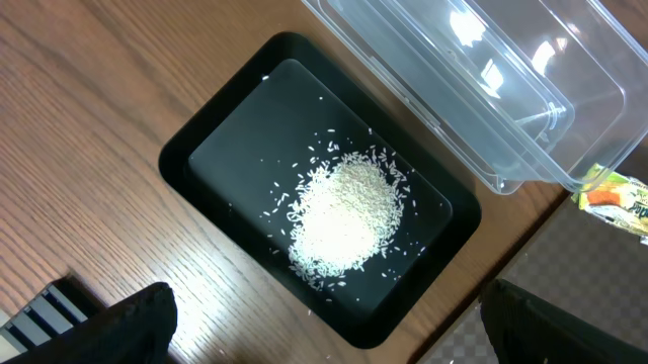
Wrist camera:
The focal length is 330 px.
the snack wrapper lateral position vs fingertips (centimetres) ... 31.9 to the right
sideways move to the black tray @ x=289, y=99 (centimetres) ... 3.9 to the left
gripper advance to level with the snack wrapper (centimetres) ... 24.3
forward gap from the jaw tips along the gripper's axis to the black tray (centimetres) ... 28.1
